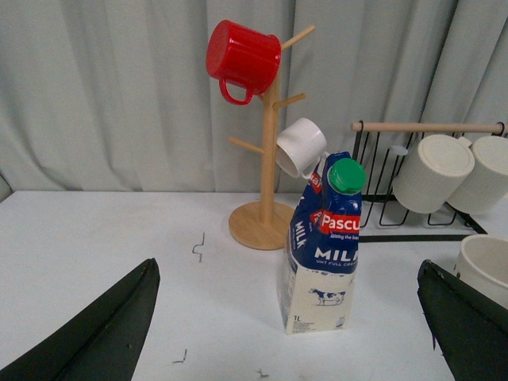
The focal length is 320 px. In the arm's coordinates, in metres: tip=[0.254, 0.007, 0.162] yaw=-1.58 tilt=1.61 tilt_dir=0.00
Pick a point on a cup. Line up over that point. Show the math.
Cup: pixel (434, 168)
Spot straight below the gripper: below the picture
Gap right in the picture ≈ 0.233 m
Gap up in the picture ≈ 0.305 m
Picture right, in the arm's axes = (cos(yaw), sin(yaw)) = (cos(-1.58), sin(-1.58)) = (-0.009, -1.000)
Picture up, in the arm's axes = (-sin(yaw), cos(yaw)) = (1.000, -0.009)
Move = gap right * picture right + gap up * picture up = 0.233 * (-0.009, -1.000) + 0.305 * (1.000, -0.009) = (0.303, -0.236) m
New position = tip + move = (0.254, 0.007) + (0.303, -0.236) = (0.557, -0.229) m
Length of the move = sqrt(0.303^2 + (-0.236)^2) = 0.384 m
Already lined up (within 0.02 m)? 0.384 >= 0.02, so no
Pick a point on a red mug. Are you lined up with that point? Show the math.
Red mug: pixel (242, 55)
Spot straight below the gripper: below the picture
Gap right in the picture ≈ -0.024 m
Gap up in the picture ≈ 0.306 m
Picture right, in the arm's axes = (cos(yaw), sin(yaw)) = (cos(-1.58), sin(-1.58)) = (-0.009, -1.000)
Picture up, in the arm's axes = (-sin(yaw), cos(yaw)) = (1.000, -0.009)
Move = gap right * picture right + gap up * picture up = -0.024 * (-0.009, -1.000) + 0.306 * (1.000, -0.009) = (0.306, 0.021) m
New position = tip + move = (0.254, 0.007) + (0.306, 0.021) = (0.560, 0.028) m
Length of the move = sqrt(0.306^2 + 0.021^2) = 0.307 m
Lined up (within 0.02 m)? 0.307 >= 0.02, so no
